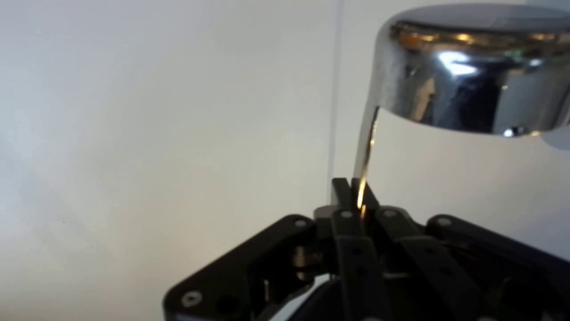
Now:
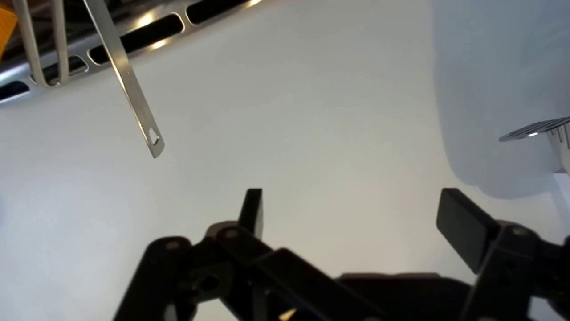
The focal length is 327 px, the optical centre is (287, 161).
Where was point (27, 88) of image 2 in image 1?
out of view
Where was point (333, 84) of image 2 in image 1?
out of view
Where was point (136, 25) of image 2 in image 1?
out of view
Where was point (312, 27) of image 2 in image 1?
out of view
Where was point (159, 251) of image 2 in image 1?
on the gripper
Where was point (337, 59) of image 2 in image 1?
out of view
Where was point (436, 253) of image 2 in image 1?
[486, 192]
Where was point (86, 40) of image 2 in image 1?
out of view
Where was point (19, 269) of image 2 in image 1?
out of view
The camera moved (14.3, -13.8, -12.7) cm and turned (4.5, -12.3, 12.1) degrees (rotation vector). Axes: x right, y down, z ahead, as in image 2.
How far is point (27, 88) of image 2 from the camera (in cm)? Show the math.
Same point in image 1: out of view, so can't triangulate
Depth ≈ 49.9 cm
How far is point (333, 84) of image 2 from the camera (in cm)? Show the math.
Same point in image 1: out of view, so can't triangulate
Depth ≈ 52.0 cm
